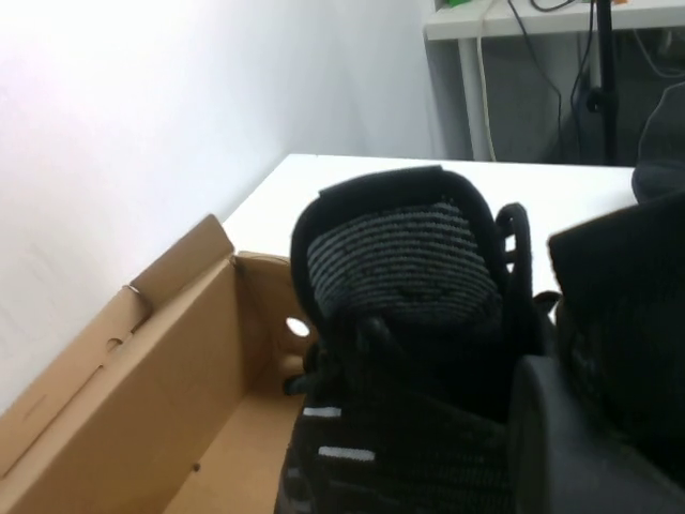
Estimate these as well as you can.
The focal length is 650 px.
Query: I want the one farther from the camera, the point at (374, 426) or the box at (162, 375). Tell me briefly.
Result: The box at (162, 375), by depth.
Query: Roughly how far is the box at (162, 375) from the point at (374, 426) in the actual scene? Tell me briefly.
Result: About 38.8 cm.
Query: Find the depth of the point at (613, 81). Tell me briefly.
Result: 91.6 cm, roughly.
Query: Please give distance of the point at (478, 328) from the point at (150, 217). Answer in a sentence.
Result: It's about 66.4 cm.
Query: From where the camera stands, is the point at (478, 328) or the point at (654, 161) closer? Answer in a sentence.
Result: I'd say the point at (478, 328).
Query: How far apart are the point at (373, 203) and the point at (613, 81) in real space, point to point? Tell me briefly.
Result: Roughly 87.7 cm.
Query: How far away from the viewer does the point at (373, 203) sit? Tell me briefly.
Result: 16.4 cm or so.
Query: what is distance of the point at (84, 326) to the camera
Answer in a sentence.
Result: I'd estimate 71.6 cm.
